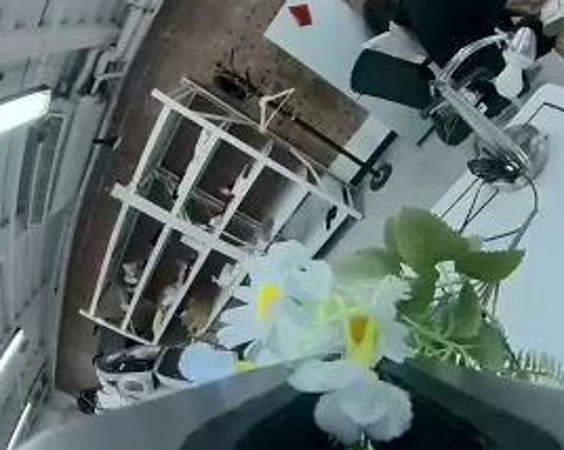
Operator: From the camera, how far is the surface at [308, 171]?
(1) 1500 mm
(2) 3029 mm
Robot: 2
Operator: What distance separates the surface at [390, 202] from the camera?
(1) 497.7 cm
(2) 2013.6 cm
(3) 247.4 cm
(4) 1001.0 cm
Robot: 3
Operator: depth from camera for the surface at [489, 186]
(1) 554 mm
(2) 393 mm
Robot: 1
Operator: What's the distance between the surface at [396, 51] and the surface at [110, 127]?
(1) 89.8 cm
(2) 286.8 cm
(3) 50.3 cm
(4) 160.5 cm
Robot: 2
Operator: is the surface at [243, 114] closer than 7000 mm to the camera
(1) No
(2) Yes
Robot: 2
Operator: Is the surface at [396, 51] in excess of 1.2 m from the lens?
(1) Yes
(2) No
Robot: 1
